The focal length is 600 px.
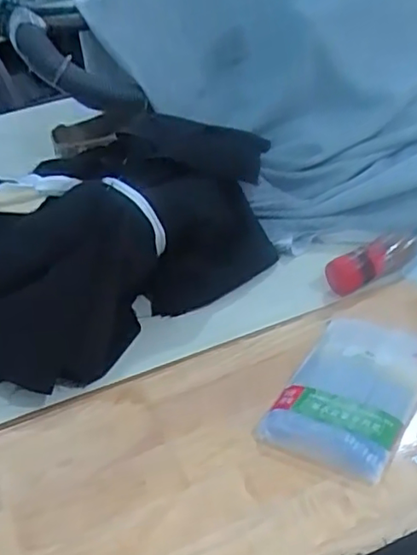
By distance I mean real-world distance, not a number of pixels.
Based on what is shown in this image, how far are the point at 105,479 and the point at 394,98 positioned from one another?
1.853ft

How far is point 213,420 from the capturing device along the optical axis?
0.536 metres

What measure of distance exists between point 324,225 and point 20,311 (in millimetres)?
379

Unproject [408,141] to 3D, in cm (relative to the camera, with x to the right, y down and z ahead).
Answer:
(25.0, -16.8, 75.6)

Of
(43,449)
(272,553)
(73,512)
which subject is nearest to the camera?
(272,553)

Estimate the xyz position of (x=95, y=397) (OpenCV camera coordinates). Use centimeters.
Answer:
(-11.2, 12.0, 59.4)

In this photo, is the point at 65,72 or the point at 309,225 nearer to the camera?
the point at 309,225

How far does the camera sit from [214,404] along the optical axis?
554 mm

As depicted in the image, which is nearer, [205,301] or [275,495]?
[275,495]

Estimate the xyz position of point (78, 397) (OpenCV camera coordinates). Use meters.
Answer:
(-0.130, 0.121, 0.602)

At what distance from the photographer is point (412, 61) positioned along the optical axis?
0.741 meters

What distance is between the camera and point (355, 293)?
0.670 m

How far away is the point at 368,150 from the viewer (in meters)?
0.769

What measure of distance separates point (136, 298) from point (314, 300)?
8.18 inches

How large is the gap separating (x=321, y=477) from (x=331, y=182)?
1.410 feet

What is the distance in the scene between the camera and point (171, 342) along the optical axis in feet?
2.156

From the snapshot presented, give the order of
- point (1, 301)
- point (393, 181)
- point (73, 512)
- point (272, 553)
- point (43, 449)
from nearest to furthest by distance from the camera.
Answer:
point (272, 553) → point (73, 512) → point (43, 449) → point (1, 301) → point (393, 181)

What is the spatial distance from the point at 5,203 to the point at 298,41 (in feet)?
1.384

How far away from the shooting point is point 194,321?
26.91 inches

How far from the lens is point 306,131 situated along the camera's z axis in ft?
2.679

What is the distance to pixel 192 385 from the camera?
583 mm

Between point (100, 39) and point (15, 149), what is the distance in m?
0.541

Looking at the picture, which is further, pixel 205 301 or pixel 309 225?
pixel 309 225
